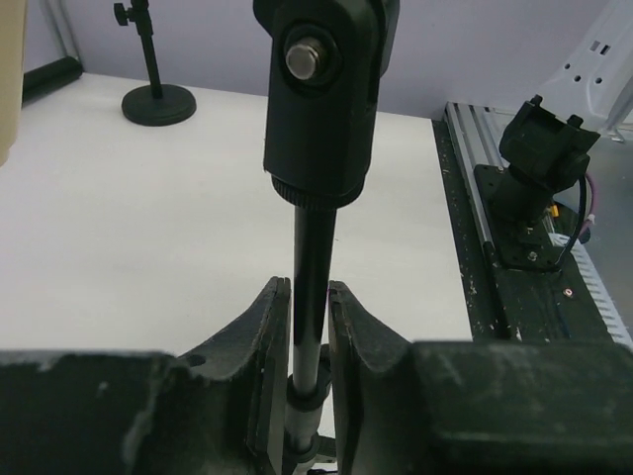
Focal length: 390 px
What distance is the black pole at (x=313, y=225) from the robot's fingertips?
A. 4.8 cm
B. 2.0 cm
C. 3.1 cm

A. 4.8 cm

